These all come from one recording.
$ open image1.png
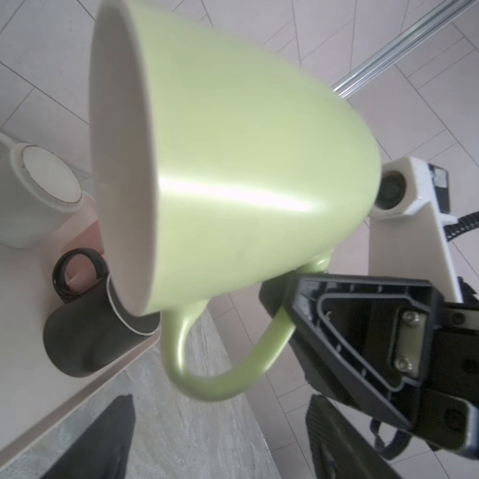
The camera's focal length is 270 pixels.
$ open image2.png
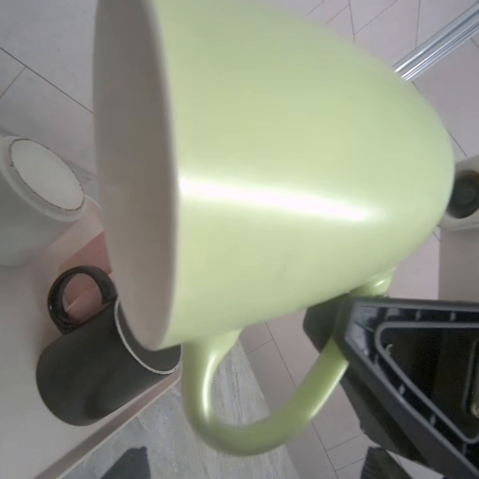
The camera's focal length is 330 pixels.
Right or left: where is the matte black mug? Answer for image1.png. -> Left
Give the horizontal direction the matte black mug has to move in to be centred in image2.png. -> Right
